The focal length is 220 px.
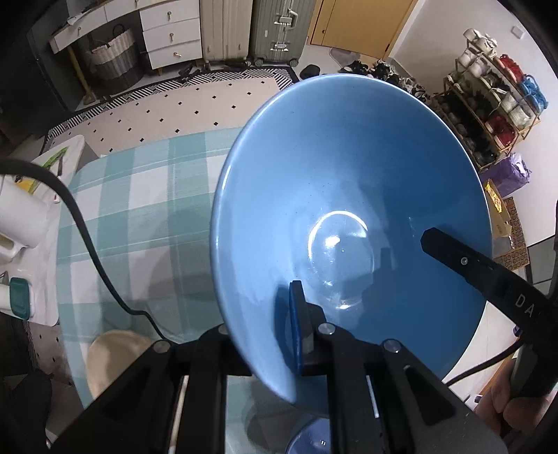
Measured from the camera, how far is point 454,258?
0.333 ft

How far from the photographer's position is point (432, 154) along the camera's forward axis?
0.113 meters

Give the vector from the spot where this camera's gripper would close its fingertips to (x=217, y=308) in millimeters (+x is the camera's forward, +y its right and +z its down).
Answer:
(150, -83, 73)

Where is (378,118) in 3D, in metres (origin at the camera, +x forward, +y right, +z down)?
(0.113, 0.066, -0.073)

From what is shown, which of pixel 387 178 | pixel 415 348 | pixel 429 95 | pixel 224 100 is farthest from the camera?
pixel 429 95

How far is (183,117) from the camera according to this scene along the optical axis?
35.60 inches

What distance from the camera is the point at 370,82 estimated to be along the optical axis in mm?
95

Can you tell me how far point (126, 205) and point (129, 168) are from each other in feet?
0.264

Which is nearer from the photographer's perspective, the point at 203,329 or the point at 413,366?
the point at 413,366

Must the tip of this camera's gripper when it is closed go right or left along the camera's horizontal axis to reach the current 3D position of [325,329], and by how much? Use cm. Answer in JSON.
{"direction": "right", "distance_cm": 1.9}

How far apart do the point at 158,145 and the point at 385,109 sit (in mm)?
393

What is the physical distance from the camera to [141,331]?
0.250 metres

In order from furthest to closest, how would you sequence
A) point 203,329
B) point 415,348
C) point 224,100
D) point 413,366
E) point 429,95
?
point 429,95
point 224,100
point 203,329
point 415,348
point 413,366

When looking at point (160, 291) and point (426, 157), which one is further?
point (160, 291)

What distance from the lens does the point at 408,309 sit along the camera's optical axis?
0.130 metres

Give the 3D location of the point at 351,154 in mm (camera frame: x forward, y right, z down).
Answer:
(136, 52, -54)

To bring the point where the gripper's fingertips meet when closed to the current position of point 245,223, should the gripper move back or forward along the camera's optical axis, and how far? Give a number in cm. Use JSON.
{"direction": "back", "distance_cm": 4.1}

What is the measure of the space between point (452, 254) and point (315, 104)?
123 millimetres

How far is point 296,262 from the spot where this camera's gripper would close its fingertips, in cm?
2.1

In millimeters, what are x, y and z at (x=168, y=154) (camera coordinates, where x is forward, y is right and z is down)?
(344, -200, -143)

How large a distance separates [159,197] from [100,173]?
0.172 meters

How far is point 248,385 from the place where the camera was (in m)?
0.251

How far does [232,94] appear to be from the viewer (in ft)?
3.258

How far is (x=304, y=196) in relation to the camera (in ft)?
0.461

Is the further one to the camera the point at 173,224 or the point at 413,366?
the point at 173,224

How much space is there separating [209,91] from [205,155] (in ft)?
3.109

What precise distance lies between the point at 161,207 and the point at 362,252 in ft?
0.997
